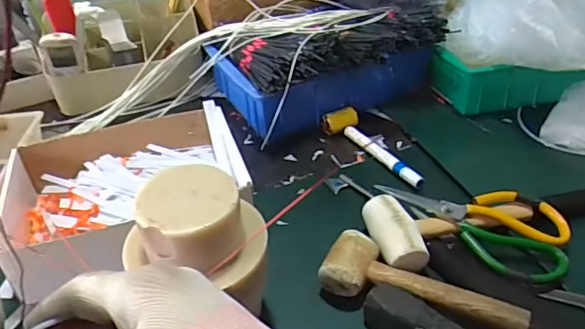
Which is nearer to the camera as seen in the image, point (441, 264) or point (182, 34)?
point (441, 264)

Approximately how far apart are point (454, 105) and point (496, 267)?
0.32 meters

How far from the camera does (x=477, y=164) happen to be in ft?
2.28

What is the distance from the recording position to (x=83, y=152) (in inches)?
23.38

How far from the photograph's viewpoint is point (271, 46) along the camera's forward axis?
26.72 inches

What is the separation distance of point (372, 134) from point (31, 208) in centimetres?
43.5

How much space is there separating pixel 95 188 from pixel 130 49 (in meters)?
0.29

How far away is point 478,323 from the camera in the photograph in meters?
0.41

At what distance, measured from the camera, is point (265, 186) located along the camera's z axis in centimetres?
61.7

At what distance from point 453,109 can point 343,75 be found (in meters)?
0.17

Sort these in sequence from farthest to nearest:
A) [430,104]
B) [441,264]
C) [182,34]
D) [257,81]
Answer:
[182,34], [430,104], [257,81], [441,264]

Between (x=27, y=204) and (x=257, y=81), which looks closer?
(x=27, y=204)

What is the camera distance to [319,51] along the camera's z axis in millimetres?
628

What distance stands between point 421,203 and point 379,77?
0.26m

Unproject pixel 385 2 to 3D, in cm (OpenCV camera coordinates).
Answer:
(13.7, -23.9, 73.7)

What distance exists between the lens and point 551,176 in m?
0.64

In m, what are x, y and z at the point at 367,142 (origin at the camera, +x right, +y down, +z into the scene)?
(0.100, -0.029, 0.661)

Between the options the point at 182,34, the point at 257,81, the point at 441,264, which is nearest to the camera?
the point at 441,264

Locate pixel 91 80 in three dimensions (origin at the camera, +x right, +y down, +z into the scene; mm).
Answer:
(-302, -126, 747)

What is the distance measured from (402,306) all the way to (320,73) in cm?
31.8

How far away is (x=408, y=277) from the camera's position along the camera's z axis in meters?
0.46

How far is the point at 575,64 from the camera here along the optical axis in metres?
0.65

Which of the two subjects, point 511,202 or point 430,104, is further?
point 430,104
